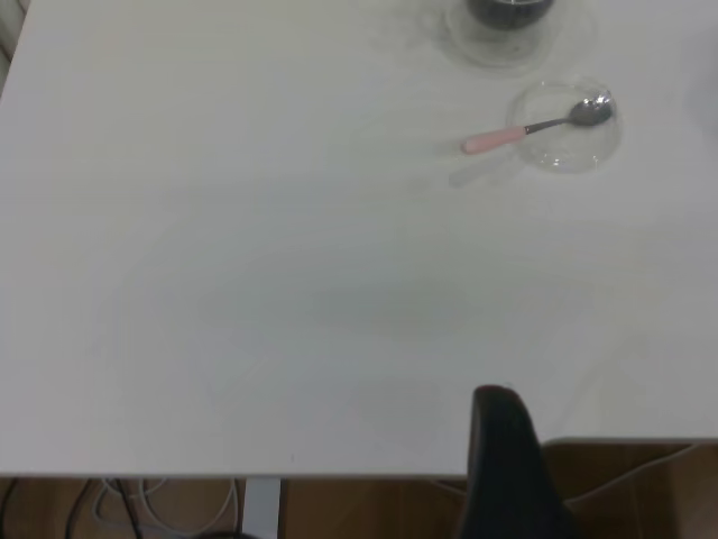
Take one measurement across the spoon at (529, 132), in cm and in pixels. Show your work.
Actual size: about 12.9 cm
Endpoints: (468, 153), (612, 104)
Size in the image = sqrt((612 - 468)^2 + (153 - 104)^2) = 152 px
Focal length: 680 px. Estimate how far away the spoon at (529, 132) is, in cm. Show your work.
Depth = focal length * actual size / size in the image = 680 * 12.9 / 152 = 57.7 cm
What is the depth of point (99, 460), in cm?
45.4
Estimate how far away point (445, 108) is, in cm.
56.8
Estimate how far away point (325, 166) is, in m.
0.547
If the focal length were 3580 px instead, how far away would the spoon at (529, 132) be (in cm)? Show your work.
Depth = focal length * actual size / size in the image = 3580 * 12.9 / 152 = 303.8 cm
